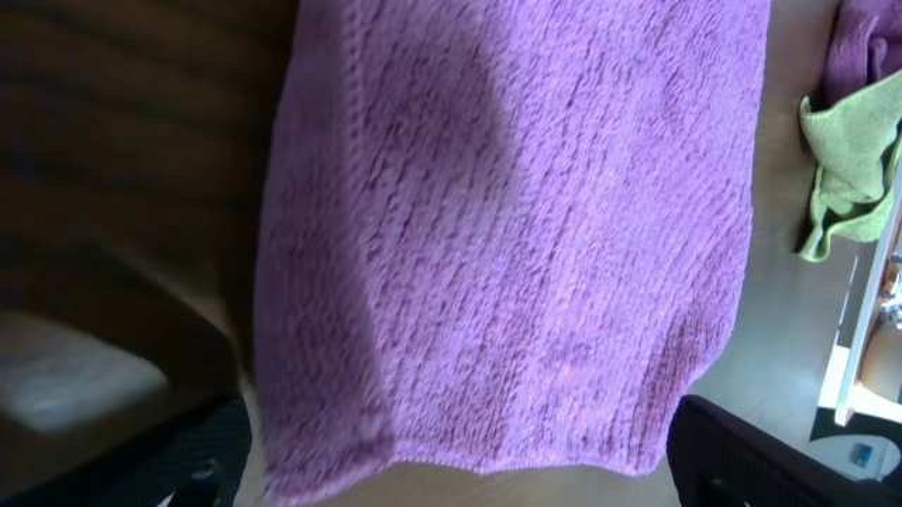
Q1. Distance of the green cloth seen at x=853, y=135 from the gripper fingertips? (in inches) Roughly is fine. Spell it out.
A1. Seventeen inches.

Q2. Does the lilac cloth seen at x=505, y=230 appear on the right-hand side relative to the gripper? Answer yes or no.
A2. Yes.

